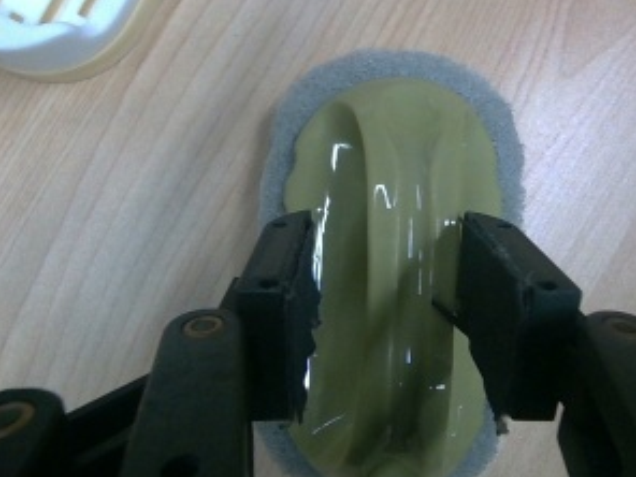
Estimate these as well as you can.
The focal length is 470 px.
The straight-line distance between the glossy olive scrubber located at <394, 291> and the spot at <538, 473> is 11.2 cm.
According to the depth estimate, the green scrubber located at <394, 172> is 11.1 cm from the camera.
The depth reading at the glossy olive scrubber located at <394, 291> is 9.5 cm.
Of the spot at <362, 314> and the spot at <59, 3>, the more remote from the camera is the spot at <59, 3>.
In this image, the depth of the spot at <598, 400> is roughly 6.0 cm.
